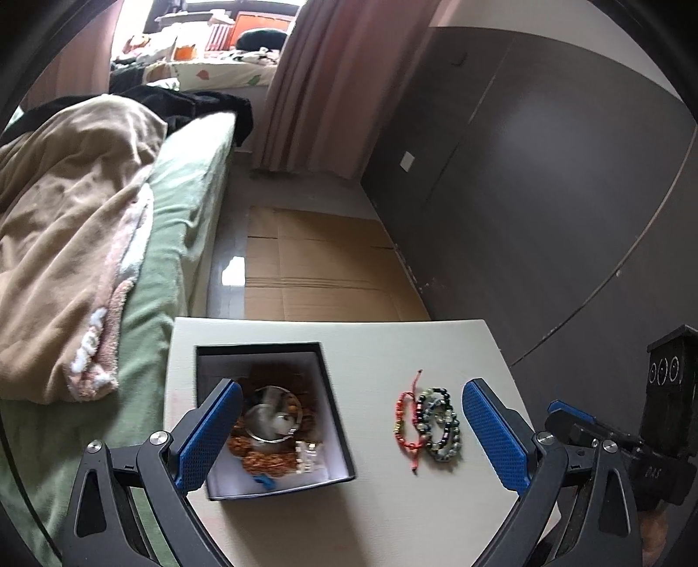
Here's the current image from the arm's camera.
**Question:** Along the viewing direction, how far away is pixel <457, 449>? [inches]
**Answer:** 9.8

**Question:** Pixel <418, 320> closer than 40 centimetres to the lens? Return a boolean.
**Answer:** false

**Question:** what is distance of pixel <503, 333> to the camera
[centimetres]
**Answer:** 71.9

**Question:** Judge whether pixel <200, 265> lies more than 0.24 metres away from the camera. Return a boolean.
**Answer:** true

